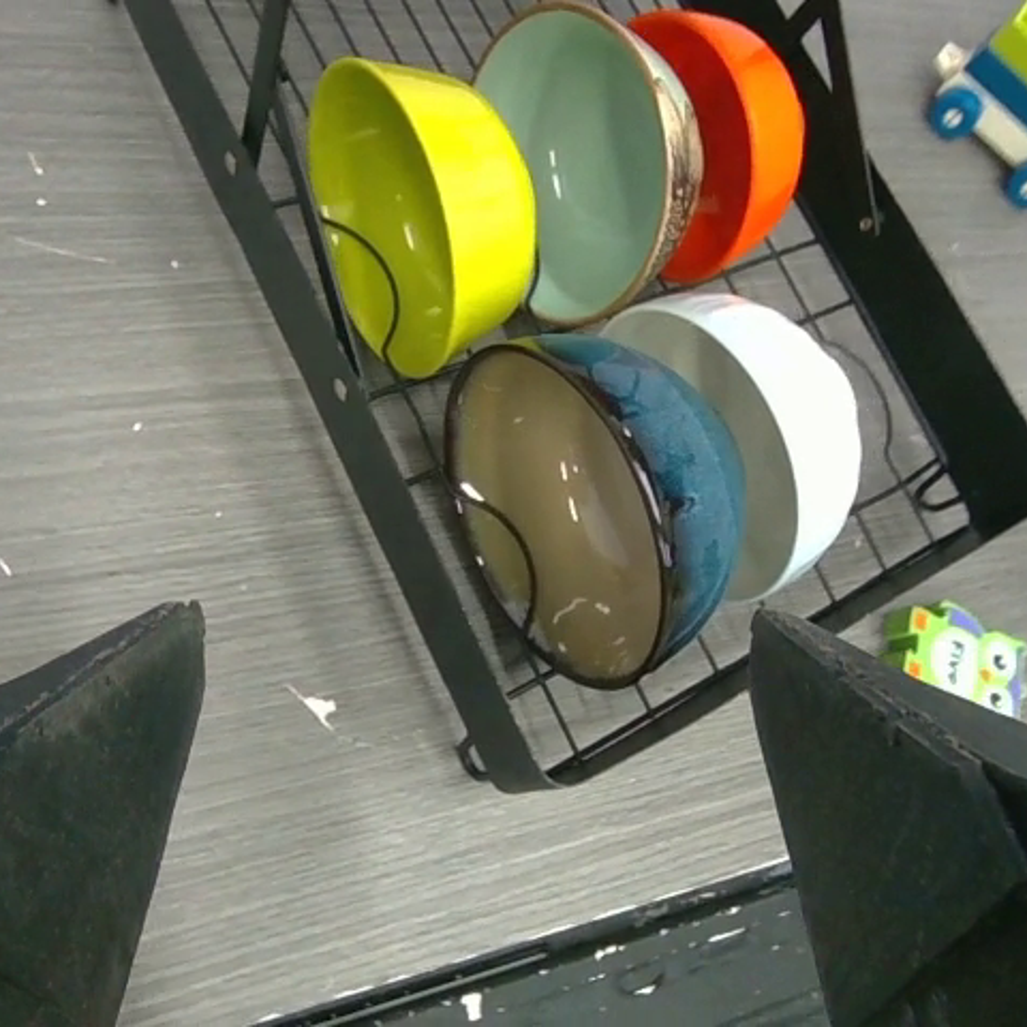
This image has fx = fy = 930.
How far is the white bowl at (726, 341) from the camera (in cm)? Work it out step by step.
Physical size ≈ 9.8 cm
Edge pixels: (696, 296), (819, 558)
Apparent size = √((819 - 696)² + (558 - 296)²) = 289 px
Depth = focal length · physical size / apparent size = 930 · 9.8 / 289 = 31.5 cm
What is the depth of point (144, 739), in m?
0.12
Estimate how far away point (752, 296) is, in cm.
47.0
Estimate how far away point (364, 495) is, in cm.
33.7
